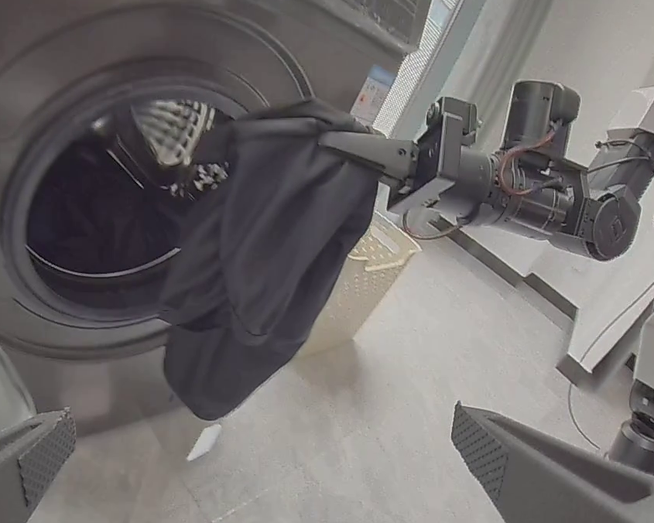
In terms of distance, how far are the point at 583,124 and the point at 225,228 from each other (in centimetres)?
245.5

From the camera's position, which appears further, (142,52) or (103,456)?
(103,456)

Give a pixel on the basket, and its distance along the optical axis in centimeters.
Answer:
(371, 271), 97.0 centimeters

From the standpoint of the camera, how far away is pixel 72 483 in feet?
1.712

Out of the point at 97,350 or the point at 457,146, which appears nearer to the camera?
the point at 457,146

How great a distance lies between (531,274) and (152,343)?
8.670ft

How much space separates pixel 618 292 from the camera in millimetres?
1819

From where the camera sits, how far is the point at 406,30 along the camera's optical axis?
1.541 ft

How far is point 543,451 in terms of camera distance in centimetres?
8.1

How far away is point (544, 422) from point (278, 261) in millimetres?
1481

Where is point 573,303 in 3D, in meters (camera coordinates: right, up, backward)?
(1.600, -0.298, -2.461)

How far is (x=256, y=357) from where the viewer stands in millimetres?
374

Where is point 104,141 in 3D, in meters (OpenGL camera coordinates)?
(-0.367, 0.197, -0.579)

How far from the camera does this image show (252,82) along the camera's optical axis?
383 mm

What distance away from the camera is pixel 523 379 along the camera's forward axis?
156.7cm

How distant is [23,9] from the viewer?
0.629 feet

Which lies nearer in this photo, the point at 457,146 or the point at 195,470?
the point at 457,146

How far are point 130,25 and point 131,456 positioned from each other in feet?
2.202
